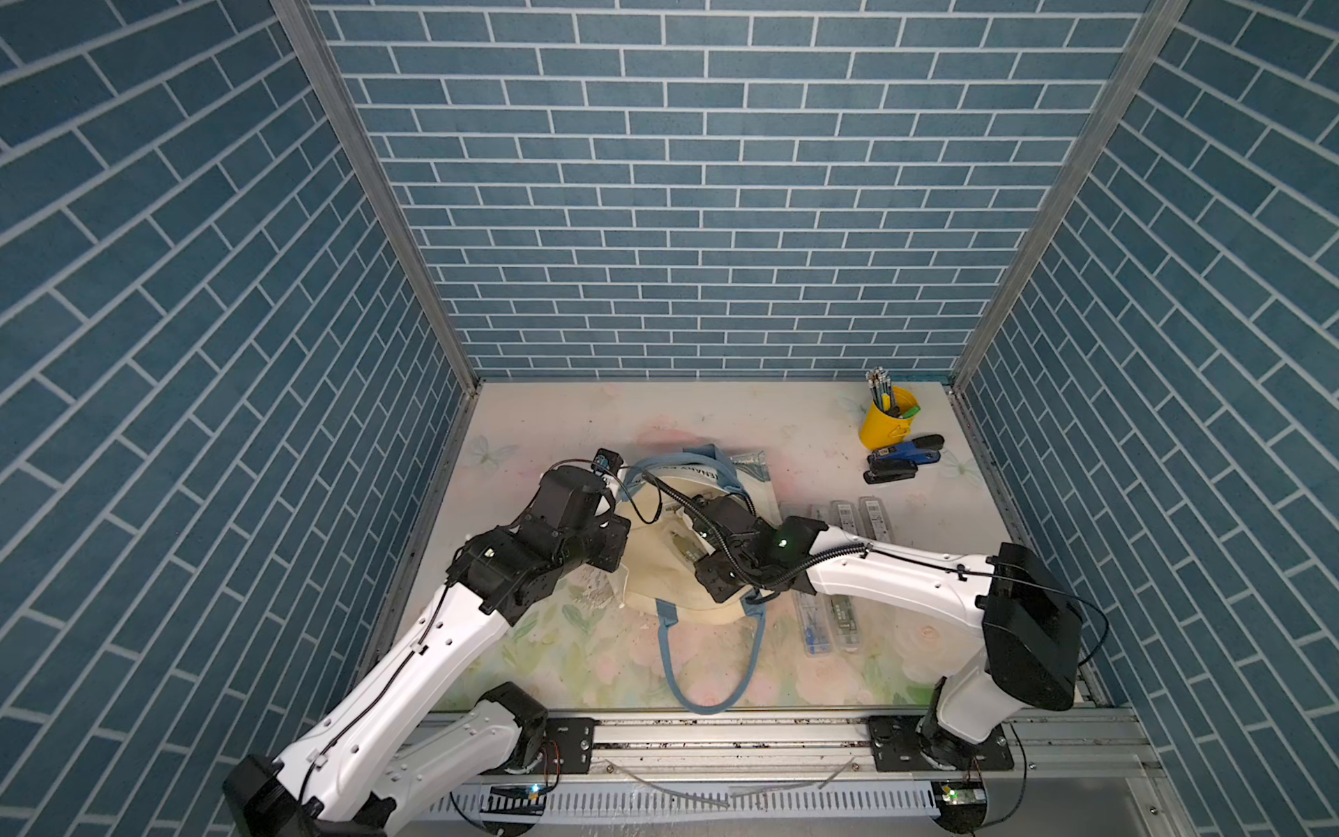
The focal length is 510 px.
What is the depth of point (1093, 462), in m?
0.856
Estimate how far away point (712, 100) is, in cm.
81.2
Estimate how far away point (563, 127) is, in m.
0.845
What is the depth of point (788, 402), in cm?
122.3
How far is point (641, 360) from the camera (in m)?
1.245
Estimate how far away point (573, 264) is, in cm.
104.4
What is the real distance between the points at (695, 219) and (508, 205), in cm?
34.8
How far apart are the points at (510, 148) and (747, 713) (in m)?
0.999
